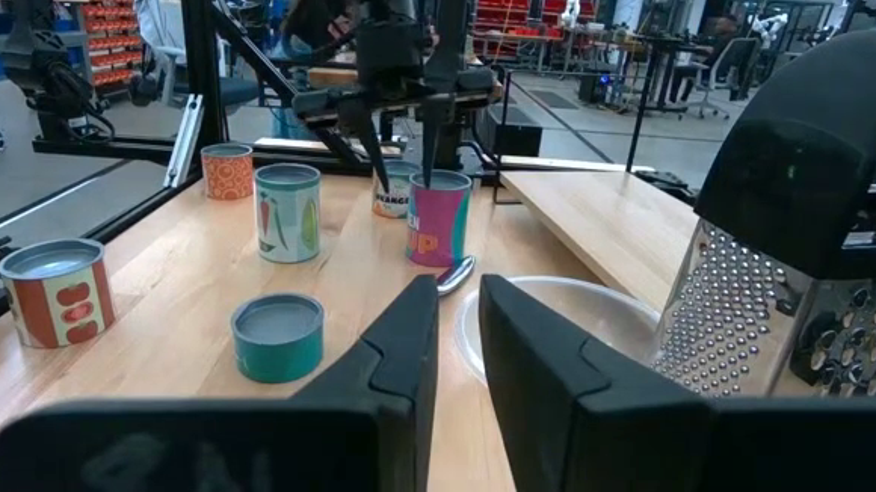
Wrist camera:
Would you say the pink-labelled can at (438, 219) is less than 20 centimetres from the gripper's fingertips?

no

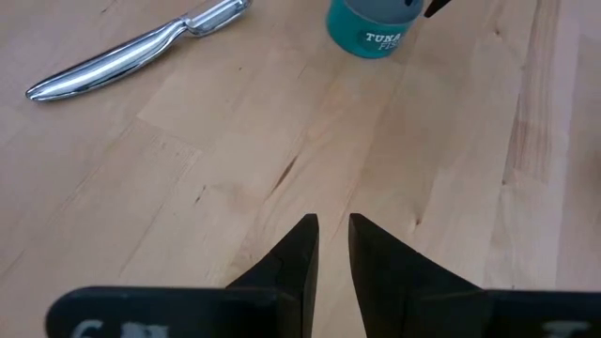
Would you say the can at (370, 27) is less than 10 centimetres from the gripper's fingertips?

no

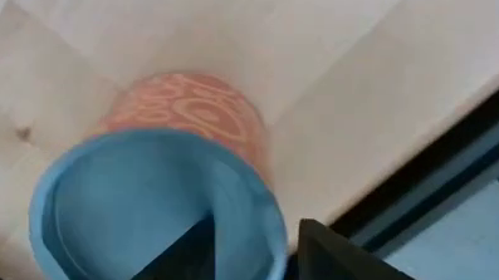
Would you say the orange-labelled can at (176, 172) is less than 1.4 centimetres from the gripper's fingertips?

no

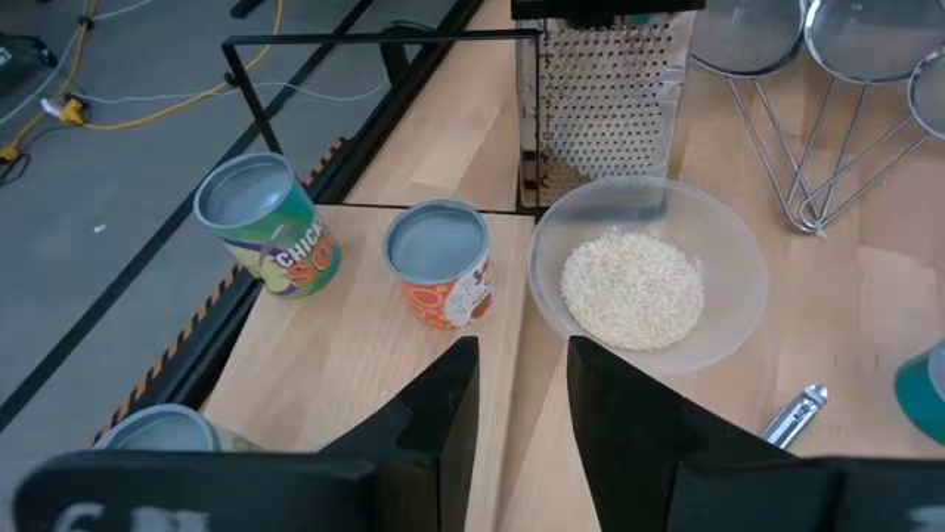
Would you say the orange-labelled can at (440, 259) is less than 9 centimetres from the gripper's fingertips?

no

